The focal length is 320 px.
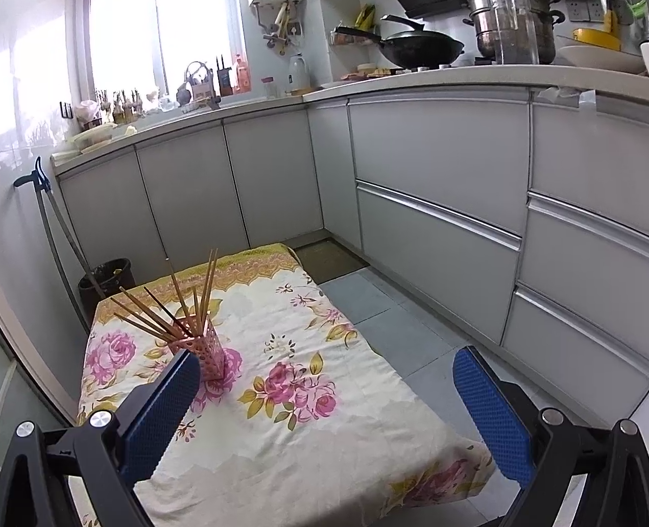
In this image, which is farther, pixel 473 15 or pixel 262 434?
pixel 473 15

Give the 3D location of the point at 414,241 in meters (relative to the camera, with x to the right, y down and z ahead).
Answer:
(0.291, -0.072, 0.991)

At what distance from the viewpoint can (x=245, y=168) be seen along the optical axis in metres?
1.36

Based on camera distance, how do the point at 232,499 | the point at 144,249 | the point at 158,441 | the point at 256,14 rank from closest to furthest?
the point at 158,441
the point at 232,499
the point at 144,249
the point at 256,14

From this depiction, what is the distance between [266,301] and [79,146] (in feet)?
4.39

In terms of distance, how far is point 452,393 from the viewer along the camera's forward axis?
2.459 feet

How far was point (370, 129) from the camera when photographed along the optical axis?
98.6 cm

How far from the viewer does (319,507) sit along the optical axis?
0.29 meters

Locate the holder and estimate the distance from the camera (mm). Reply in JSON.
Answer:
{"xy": [209, 349], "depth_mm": 479}

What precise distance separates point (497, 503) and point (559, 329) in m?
0.41

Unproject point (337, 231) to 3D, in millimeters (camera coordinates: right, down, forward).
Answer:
(62, -155, 1529)

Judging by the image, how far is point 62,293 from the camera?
84.6cm

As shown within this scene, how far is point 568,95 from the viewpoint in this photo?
0.35m

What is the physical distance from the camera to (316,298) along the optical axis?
0.69 m

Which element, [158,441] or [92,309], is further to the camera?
[92,309]

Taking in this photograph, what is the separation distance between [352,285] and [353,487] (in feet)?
3.31

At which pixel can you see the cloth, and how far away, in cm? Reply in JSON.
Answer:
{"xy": [333, 417], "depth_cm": 41.4}

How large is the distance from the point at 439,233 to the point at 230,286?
594 millimetres

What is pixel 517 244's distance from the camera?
616 mm

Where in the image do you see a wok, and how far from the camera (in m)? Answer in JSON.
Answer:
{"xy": [422, 50], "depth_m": 0.881}
